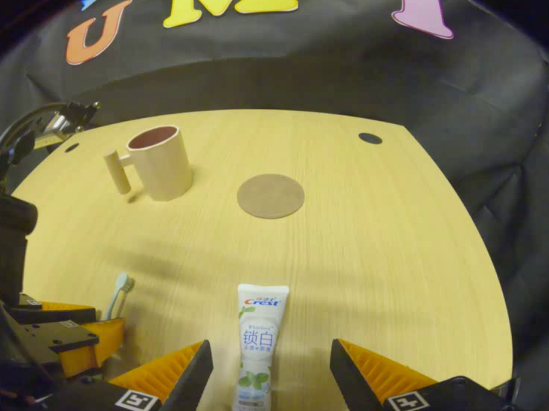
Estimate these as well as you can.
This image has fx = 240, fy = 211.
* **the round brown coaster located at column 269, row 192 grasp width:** 0.091 meters
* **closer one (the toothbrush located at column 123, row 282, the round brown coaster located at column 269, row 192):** the toothbrush
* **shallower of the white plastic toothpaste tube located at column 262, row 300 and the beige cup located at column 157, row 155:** the white plastic toothpaste tube
